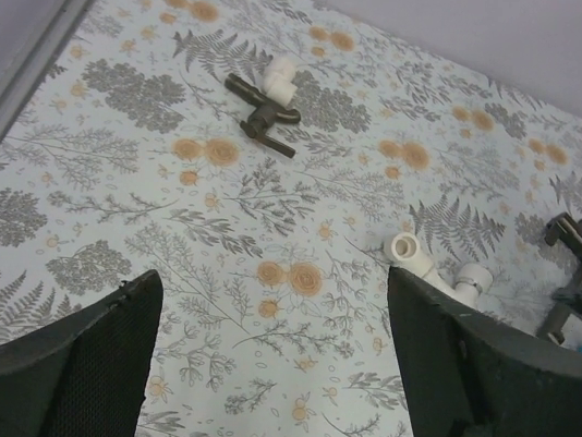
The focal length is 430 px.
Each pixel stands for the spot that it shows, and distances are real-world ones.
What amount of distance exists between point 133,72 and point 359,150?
1.004 feet

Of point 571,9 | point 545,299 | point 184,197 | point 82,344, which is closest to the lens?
point 82,344

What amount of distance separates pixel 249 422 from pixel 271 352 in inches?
2.69

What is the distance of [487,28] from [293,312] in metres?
0.56

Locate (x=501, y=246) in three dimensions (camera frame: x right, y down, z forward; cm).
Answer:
(29.1, 3.9, 59.1)

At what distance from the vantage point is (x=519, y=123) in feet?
2.38

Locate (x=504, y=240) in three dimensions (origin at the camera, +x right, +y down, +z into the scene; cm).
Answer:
(29.7, 3.1, 59.7)

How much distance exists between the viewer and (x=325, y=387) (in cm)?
42.9

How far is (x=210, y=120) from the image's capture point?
52.9 centimetres

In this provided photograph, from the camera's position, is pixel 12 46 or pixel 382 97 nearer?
pixel 12 46

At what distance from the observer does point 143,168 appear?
0.47 meters

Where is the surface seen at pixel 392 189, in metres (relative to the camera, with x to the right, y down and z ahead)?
(0.136, -0.039, 0.573)

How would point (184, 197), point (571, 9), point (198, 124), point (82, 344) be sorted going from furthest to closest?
point (571, 9) → point (198, 124) → point (184, 197) → point (82, 344)

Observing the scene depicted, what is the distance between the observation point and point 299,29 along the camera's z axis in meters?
0.66

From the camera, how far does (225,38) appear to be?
23.53 inches

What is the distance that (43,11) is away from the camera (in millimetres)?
537

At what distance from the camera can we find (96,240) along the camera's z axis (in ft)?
1.38

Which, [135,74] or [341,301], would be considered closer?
[341,301]

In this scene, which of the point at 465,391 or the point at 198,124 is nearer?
the point at 465,391

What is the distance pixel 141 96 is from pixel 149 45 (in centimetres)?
8.6

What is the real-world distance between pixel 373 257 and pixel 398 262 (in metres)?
0.03

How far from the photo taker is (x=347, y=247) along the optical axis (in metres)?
0.51

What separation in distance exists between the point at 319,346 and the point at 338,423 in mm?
76
